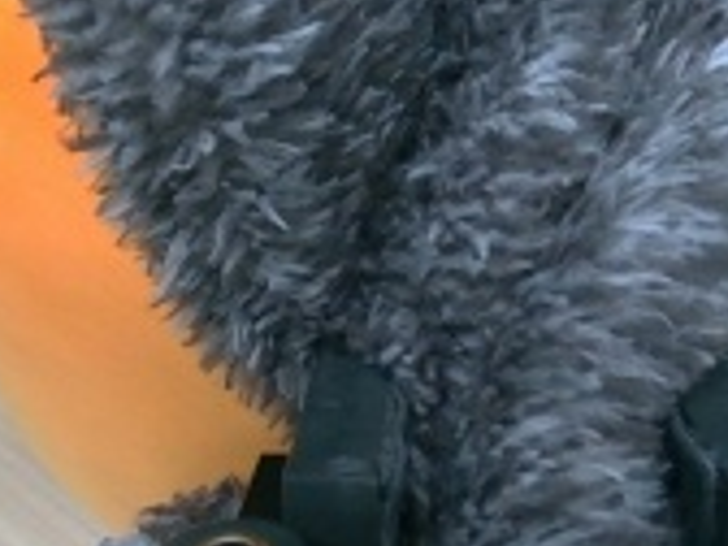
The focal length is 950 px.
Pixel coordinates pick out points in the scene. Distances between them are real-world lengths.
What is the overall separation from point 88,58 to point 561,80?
4.2 centimetres

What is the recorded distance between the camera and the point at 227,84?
3.38 inches

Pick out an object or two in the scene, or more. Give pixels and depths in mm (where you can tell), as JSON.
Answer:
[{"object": "grey fuzzy cloth", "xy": [491, 101], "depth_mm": 91}, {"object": "orange plush toy", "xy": [36, 296]}]

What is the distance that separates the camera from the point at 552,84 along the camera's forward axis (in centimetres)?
8.9

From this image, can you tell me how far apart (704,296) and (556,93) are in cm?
2.3

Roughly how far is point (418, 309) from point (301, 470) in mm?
22

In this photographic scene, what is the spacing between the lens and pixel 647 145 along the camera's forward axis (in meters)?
0.086

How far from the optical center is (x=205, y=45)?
0.278 ft

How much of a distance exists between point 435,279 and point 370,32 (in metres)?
0.023

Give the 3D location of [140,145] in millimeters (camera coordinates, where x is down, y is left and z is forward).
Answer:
(-11, 20, 87)

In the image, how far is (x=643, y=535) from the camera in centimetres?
7.5

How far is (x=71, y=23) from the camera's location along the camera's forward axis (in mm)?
84

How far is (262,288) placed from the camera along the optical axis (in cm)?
9.1

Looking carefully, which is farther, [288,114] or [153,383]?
[153,383]

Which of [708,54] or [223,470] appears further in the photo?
[223,470]

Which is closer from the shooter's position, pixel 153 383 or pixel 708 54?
pixel 708 54

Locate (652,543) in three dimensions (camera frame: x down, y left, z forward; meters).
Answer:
(0.022, -0.024, 0.075)

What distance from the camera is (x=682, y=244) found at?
8.2 centimetres
